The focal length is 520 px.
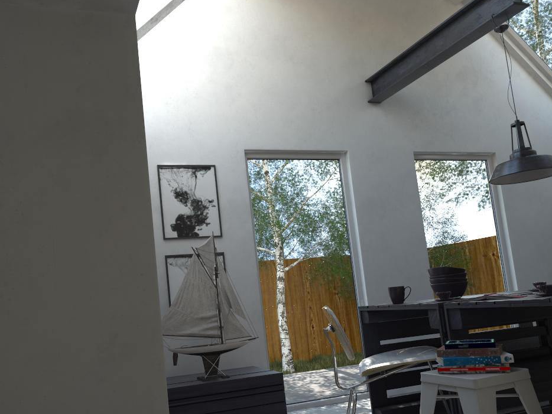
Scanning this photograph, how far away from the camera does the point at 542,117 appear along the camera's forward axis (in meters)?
5.77

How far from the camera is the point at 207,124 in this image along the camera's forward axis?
4.19m

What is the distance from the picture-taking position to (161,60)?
4.14 meters

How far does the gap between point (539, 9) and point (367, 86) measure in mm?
1886

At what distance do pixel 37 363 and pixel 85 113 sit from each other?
3.22ft

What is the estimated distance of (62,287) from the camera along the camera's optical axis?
1842 millimetres

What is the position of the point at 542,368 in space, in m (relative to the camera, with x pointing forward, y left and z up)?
(2.88, -1.41, -0.87)

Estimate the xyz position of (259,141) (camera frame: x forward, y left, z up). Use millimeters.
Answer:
(4355, 140, 542)

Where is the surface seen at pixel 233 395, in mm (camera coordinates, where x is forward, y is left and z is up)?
(3187, 281, -1192)

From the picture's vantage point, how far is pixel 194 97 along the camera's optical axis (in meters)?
4.20

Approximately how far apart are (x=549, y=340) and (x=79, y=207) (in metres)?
2.67

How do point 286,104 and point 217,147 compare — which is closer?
point 217,147

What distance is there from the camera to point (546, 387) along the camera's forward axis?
118 inches

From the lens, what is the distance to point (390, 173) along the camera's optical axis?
484 cm

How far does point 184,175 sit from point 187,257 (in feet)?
2.12

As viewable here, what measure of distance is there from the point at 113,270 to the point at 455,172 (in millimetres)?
4103

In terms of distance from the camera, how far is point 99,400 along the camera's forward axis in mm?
1812

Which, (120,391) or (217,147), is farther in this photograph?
(217,147)

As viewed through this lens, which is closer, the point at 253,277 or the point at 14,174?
the point at 14,174

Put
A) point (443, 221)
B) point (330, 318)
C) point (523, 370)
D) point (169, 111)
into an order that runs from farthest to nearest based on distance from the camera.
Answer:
point (443, 221) → point (169, 111) → point (330, 318) → point (523, 370)

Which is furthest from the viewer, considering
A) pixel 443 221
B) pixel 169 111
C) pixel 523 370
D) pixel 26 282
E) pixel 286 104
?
pixel 443 221

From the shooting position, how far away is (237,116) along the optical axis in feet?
14.2

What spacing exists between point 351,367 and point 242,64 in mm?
2700
